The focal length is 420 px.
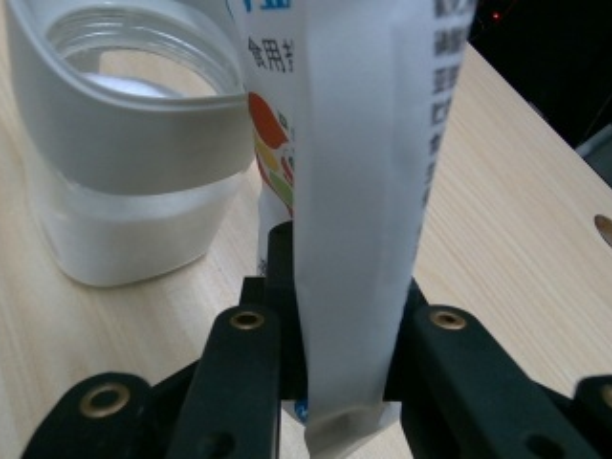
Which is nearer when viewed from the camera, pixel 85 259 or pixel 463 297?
pixel 85 259

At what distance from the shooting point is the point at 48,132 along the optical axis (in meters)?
0.104

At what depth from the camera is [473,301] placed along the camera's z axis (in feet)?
0.875

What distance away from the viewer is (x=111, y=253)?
0.498ft

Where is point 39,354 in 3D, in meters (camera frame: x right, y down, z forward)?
(-0.098, 0.046, 0.147)

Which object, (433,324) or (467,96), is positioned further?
(467,96)

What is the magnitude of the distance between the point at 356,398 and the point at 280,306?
0.070 feet

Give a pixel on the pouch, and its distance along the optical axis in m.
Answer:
[356,192], 0.051 m

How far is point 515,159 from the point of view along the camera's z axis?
1.331ft

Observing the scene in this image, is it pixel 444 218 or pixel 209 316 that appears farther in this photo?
pixel 444 218

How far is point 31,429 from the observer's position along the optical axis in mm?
135

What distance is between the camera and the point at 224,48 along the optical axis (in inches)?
6.03

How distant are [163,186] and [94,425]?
3.24 inches

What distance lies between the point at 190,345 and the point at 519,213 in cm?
29.4

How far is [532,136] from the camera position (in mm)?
455

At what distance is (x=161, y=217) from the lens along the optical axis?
14.6 cm

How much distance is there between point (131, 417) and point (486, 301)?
0.261m

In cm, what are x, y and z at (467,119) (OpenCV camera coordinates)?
(15.6, -10.7, 40.8)

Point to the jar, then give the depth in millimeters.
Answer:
(125, 144), 103 millimeters
